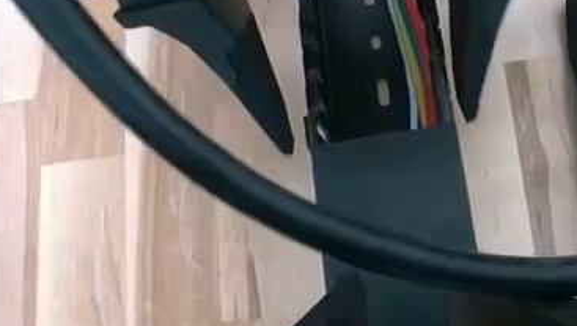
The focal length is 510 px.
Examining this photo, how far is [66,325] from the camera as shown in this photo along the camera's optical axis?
237 mm

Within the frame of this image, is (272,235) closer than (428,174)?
No

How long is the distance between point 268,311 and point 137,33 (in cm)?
15.2

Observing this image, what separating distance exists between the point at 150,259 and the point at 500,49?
182mm

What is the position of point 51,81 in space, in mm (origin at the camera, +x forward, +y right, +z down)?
(275, -116, -40)

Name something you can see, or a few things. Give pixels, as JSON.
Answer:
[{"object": "cables", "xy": [401, 10]}]

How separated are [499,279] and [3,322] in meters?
0.24

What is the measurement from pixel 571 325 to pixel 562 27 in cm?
19.4

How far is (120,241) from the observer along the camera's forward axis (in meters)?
0.24

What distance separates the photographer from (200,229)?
0.764 feet

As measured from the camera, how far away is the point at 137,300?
0.23 m

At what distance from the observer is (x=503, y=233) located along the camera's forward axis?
198 millimetres

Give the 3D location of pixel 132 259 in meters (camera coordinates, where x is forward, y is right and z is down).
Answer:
(0.237, -0.069, 0.044)

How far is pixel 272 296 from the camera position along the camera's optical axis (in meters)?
0.22

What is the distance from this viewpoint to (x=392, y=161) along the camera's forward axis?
0.17m

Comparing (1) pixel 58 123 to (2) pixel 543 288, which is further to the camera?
(1) pixel 58 123

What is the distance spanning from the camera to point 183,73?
0.26 m

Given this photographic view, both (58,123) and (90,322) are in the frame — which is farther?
(58,123)
